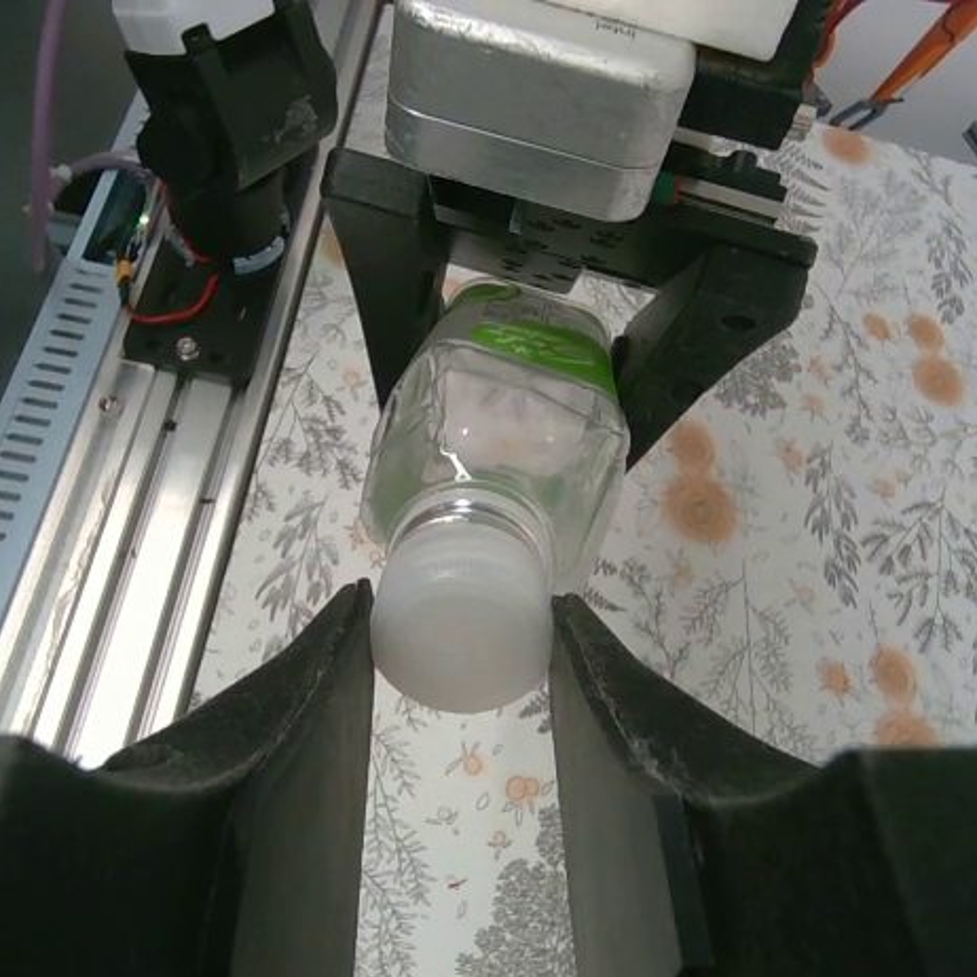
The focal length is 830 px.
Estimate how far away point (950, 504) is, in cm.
52.9
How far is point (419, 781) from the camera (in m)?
0.398
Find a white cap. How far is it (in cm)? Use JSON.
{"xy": [464, 597], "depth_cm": 13.9}
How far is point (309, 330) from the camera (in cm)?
48.9
